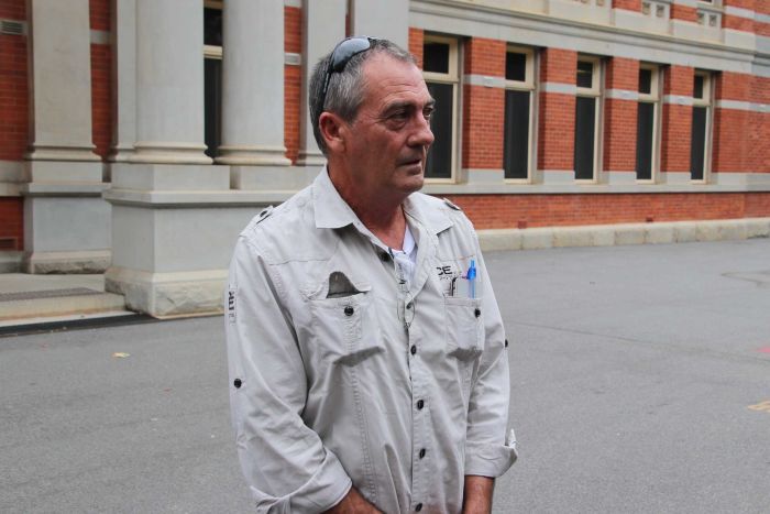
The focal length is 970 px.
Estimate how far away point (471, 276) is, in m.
2.73
